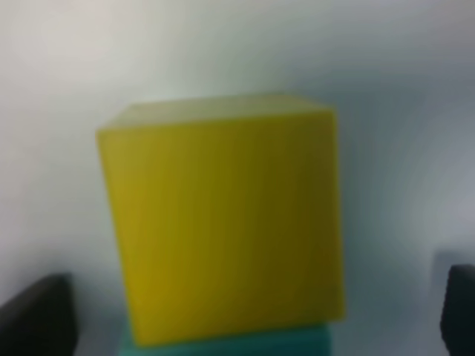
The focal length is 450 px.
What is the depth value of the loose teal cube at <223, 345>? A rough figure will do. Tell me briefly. I'd estimate 9 centimeters.
